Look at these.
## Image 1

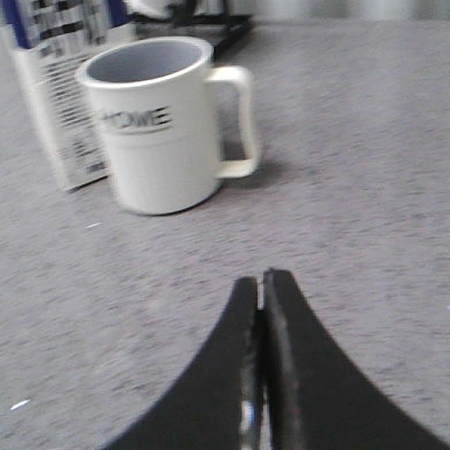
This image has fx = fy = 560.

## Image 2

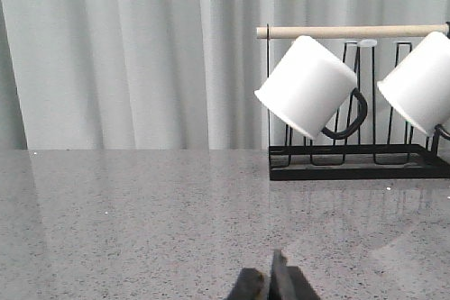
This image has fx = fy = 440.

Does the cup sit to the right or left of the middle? Right.
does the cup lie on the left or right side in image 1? Left.
